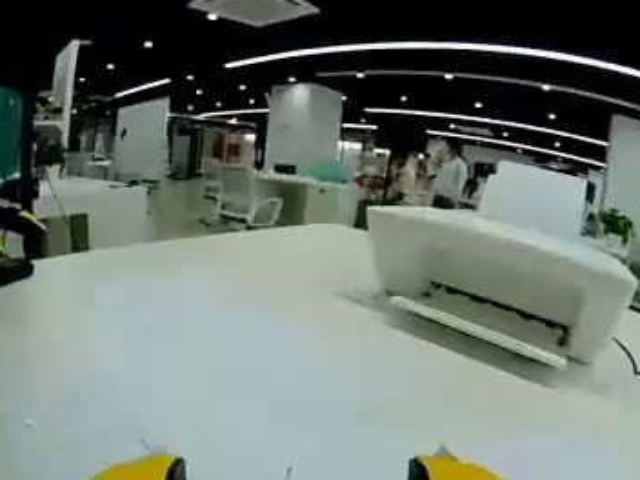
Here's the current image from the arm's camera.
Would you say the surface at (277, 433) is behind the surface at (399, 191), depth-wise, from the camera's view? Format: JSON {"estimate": false}
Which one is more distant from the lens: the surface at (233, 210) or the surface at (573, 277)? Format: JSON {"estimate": "surface at (233, 210)"}
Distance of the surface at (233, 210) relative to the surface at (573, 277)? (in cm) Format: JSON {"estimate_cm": 350.3}
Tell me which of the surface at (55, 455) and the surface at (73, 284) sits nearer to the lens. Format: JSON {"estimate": "surface at (55, 455)"}
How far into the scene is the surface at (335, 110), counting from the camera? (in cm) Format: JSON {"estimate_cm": 530.5}
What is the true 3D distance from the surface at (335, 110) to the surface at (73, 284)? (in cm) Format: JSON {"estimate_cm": 521.4}
